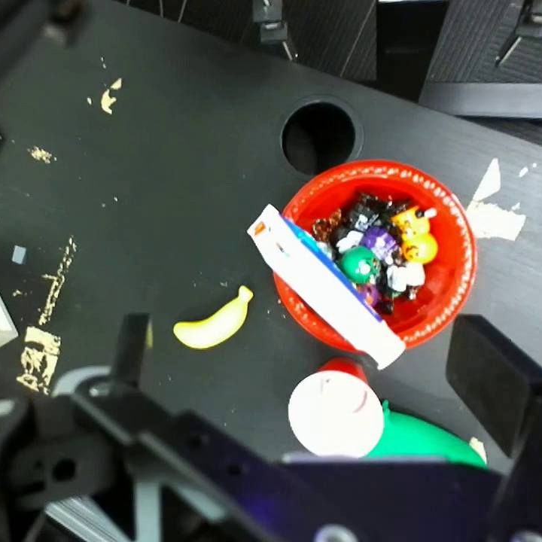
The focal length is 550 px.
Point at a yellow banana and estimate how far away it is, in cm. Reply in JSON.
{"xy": [213, 323], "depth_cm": 57.6}
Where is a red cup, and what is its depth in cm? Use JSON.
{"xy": [334, 413], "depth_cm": 47.3}
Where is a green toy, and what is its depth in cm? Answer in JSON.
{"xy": [422, 436], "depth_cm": 50.3}
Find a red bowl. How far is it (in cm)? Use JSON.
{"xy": [449, 290], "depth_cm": 48.4}
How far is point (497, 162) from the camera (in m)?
0.51
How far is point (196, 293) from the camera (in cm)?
60.6
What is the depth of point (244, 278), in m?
0.59
